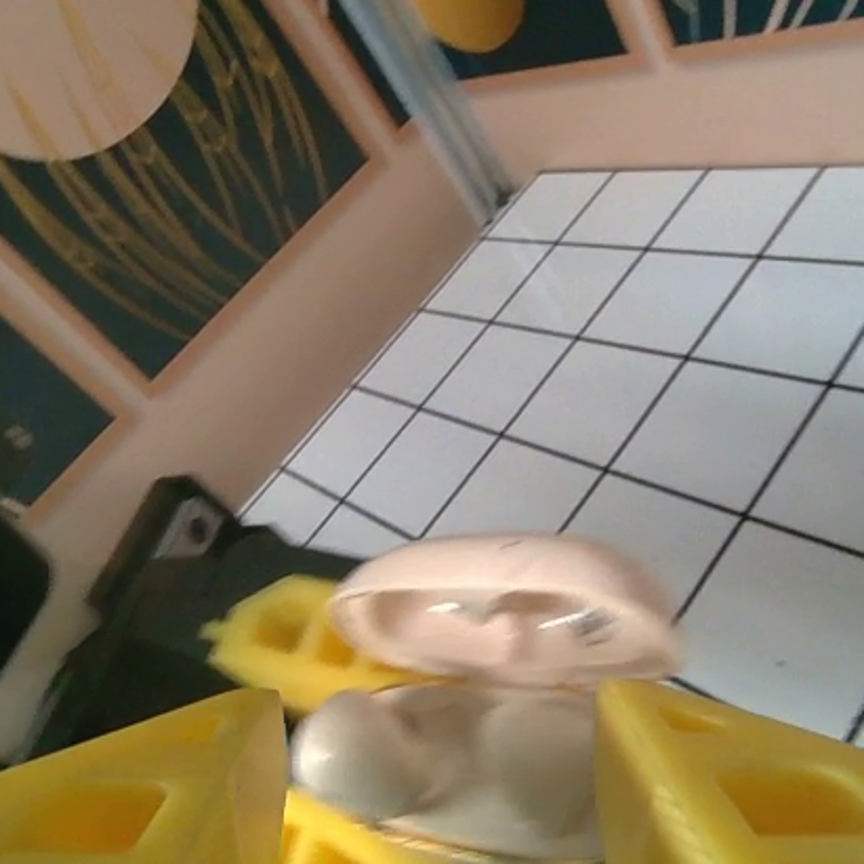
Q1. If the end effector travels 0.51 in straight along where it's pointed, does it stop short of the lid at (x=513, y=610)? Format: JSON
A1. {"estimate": true}

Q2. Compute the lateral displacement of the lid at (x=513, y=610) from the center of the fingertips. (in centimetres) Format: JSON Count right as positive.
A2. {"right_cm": 1.1}

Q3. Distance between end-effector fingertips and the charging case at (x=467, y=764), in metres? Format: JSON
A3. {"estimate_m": 0.020}

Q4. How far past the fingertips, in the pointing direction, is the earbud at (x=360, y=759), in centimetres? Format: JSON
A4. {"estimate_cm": 0.8}

